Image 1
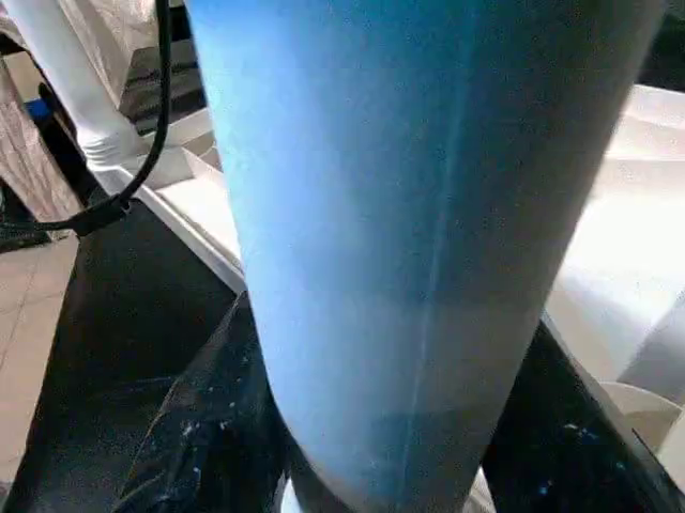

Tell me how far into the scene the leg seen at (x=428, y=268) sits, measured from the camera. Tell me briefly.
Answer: The camera is 47 millimetres from the leg seen at (x=428, y=268).
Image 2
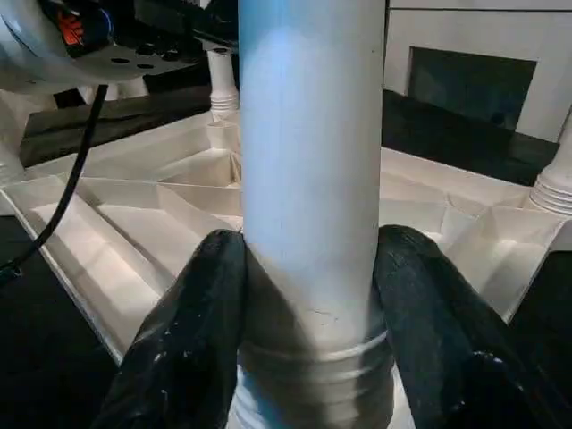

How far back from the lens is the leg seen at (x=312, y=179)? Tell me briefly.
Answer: 86 millimetres or so.
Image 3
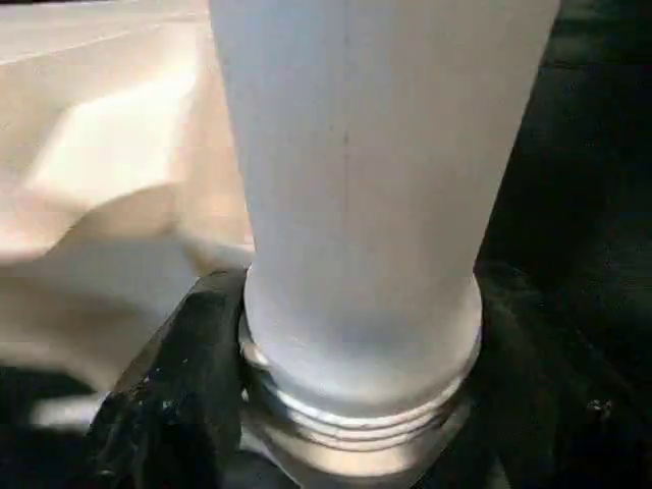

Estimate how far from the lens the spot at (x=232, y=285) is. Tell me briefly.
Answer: 84 millimetres.
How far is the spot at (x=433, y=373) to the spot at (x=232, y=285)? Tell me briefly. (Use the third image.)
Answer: Somewhere around 43 millimetres.
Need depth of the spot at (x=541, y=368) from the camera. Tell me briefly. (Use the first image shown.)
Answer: Somewhere near 70 millimetres.
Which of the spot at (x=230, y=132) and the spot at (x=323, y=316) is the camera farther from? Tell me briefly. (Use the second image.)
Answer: I think the spot at (x=230, y=132).
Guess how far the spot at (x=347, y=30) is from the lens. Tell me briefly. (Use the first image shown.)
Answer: Roughly 36 millimetres from the viewpoint.
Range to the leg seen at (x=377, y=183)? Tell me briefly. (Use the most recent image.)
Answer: I'd say 49 millimetres.
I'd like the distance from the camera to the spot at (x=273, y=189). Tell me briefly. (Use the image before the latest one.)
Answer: Estimated at 90 millimetres.
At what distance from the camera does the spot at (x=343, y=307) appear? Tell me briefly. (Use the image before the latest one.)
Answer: 95 millimetres from the camera.
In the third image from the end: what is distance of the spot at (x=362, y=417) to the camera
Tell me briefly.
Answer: I'd say 62 millimetres.
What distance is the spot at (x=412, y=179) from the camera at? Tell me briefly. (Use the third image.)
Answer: That's 49 millimetres.
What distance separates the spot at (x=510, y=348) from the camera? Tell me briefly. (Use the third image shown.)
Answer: Somewhere near 72 millimetres.
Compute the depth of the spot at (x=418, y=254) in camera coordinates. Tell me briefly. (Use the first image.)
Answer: Roughly 46 millimetres.
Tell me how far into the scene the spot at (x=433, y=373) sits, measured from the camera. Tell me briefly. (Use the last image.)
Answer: I'd estimate 72 millimetres.
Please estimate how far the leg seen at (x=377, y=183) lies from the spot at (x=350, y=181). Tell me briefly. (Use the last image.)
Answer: Roughly 3 millimetres.
